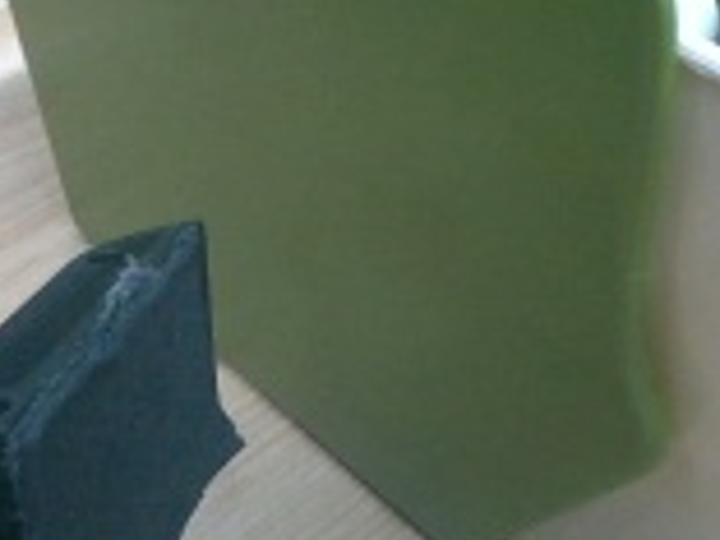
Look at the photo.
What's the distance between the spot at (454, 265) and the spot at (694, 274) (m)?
0.043
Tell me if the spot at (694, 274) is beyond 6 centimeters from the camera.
yes
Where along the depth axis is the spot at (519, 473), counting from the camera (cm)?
14.2
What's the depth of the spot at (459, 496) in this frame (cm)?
16.1
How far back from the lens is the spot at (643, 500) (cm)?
13.6
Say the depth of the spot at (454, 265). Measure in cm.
12.7
